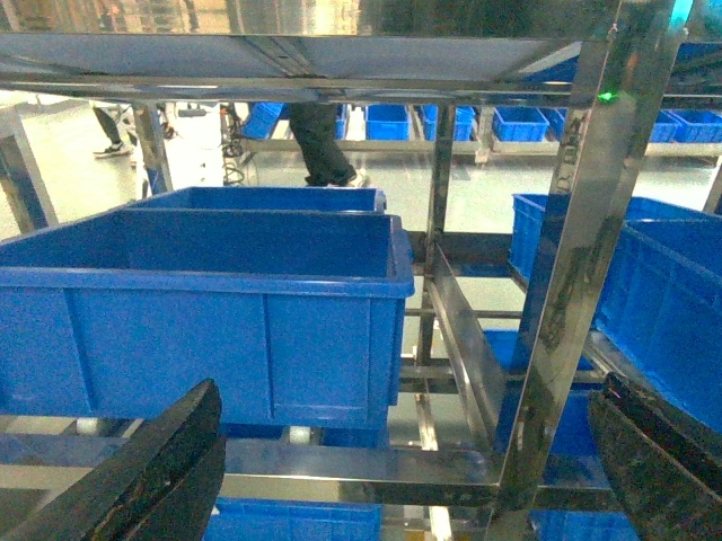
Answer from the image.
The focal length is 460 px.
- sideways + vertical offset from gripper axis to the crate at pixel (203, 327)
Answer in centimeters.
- 16.8 cm left, 18.9 cm down
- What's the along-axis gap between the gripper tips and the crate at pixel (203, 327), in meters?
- 0.279 m
